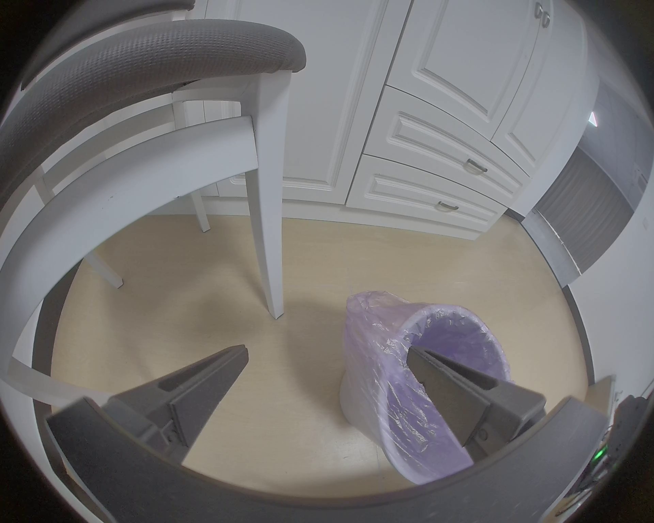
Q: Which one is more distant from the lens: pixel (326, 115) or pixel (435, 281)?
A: pixel (435, 281)
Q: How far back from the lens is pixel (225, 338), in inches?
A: 13.3
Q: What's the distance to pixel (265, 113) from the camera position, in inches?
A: 3.6
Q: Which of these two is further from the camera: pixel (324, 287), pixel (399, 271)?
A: pixel (399, 271)
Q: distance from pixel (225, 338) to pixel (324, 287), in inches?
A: 10.8
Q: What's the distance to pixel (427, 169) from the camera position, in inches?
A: 18.0
